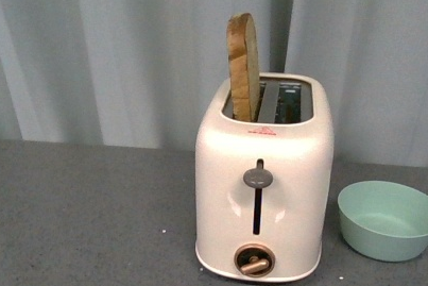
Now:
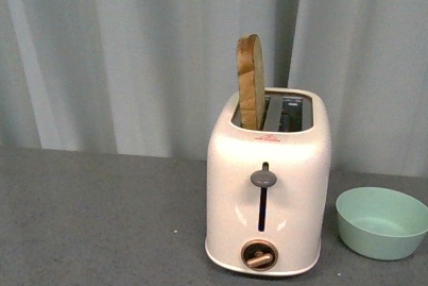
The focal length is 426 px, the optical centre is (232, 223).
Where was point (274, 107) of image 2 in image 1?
[270, 95]
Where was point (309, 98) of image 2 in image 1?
[308, 84]
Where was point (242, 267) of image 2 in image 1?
[236, 273]
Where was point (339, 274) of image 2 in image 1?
[341, 278]
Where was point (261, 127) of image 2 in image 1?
[256, 117]
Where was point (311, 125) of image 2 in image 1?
[311, 116]
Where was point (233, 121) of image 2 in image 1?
[224, 112]
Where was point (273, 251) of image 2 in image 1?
[269, 256]
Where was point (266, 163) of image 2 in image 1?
[260, 160]
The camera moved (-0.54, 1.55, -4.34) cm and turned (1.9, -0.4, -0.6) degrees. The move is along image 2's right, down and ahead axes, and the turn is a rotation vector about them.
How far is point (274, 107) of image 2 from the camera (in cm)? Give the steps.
Match in image 1: (270, 95)
Lens distortion: small
Corrected for the turn = (270, 95) rotated by (-1.9, 0.4, 0.6) degrees = (274, 111)
Parallax in y = 111 - 107 = 4 px, too small to triangulate
Depth by eye ≈ 51.5 cm
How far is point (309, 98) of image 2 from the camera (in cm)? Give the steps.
Match in image 1: (308, 84)
Lens distortion: small
Corrected for the turn = (308, 84) rotated by (-1.9, 0.4, 0.6) degrees = (312, 100)
Parallax in x = 312 - 309 = 3 px, too small to triangulate
Depth by eye ≈ 53.6 cm
